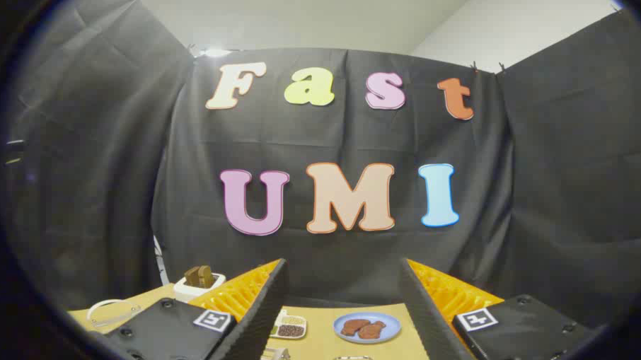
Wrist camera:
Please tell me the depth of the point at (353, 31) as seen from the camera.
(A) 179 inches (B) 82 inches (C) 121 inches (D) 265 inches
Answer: B
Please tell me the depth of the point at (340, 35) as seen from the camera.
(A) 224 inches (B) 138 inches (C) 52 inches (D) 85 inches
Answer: D
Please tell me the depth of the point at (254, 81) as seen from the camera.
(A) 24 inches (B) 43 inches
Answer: B
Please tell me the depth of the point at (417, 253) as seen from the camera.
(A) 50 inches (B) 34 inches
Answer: B
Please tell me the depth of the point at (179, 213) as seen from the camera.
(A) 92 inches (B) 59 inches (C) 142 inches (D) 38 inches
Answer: D
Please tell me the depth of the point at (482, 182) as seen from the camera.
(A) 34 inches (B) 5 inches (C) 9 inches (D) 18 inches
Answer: A
